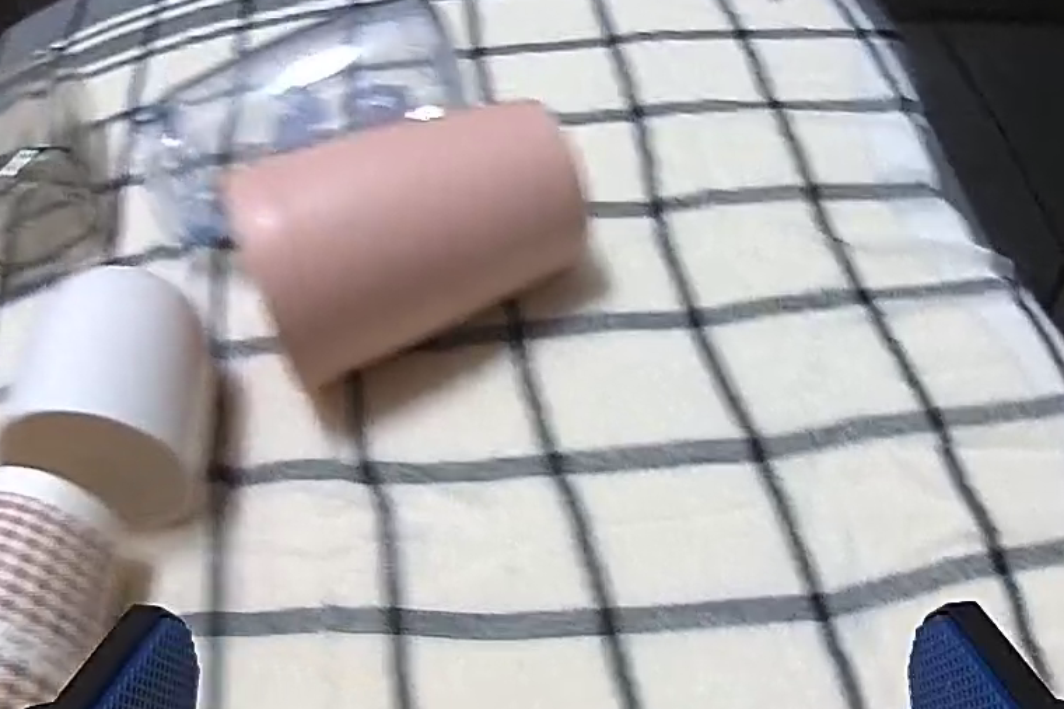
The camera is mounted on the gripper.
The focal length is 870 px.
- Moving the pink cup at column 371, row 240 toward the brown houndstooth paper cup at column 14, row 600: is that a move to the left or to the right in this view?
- Left.
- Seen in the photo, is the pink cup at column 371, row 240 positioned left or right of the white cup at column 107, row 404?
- Right.
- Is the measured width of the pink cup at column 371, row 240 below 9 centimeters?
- Yes.
